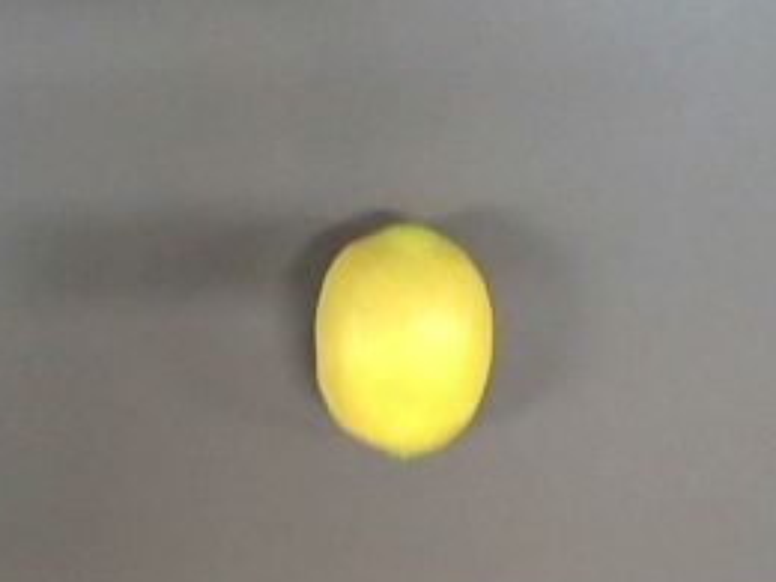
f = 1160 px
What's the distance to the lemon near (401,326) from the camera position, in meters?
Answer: Roughly 0.381 m from the viewpoint.
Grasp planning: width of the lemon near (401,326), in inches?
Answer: roughly 2.3 in
